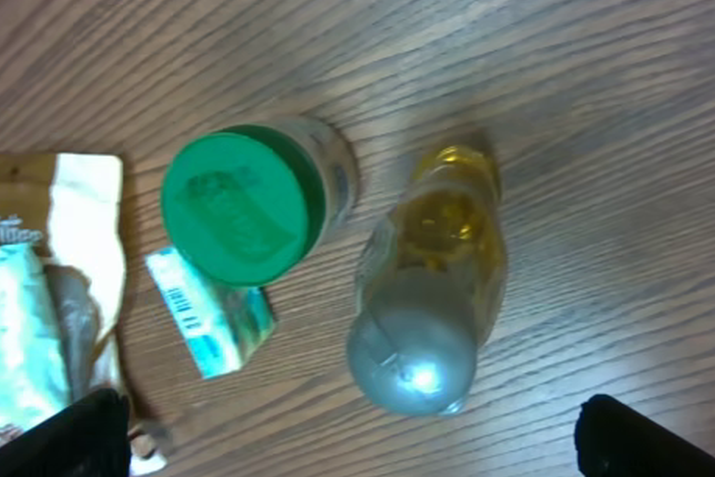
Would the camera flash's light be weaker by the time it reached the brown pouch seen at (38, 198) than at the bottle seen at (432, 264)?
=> yes
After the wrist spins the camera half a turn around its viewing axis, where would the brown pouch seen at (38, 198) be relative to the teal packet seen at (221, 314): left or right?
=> right
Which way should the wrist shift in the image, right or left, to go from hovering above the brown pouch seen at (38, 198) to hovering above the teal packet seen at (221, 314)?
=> right
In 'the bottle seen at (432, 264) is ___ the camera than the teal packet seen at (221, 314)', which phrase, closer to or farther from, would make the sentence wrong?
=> farther from
